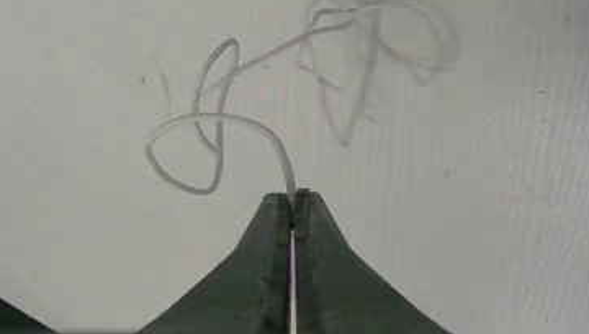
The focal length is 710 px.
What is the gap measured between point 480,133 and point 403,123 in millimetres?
34

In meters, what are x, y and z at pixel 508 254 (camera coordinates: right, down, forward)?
(0.091, 0.037, 0.302)

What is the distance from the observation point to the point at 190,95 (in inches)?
14.60

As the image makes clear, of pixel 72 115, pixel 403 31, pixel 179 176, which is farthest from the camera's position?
pixel 72 115

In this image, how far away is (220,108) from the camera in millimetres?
363

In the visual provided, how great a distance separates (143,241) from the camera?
44.2cm

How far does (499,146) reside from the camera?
0.934ft

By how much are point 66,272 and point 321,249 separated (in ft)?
1.43

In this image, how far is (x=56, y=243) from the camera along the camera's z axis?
500mm

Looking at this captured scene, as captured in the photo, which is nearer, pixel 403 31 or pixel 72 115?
pixel 403 31

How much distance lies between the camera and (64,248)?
19.56 inches

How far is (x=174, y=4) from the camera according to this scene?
1.156ft

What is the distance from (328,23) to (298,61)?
2.5 centimetres

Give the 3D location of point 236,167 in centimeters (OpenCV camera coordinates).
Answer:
(-3.1, 0.0, 37.3)

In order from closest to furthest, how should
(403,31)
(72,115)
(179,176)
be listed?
(403,31) → (179,176) → (72,115)

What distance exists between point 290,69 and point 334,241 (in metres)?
0.22

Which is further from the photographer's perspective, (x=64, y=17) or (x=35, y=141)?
(x=35, y=141)

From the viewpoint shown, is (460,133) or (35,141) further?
(35,141)

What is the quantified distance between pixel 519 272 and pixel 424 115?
0.256 feet

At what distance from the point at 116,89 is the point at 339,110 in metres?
0.15

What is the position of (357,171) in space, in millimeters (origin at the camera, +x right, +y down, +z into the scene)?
(29, 1, 329)

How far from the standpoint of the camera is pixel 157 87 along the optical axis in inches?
15.09

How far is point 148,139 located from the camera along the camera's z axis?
0.40m
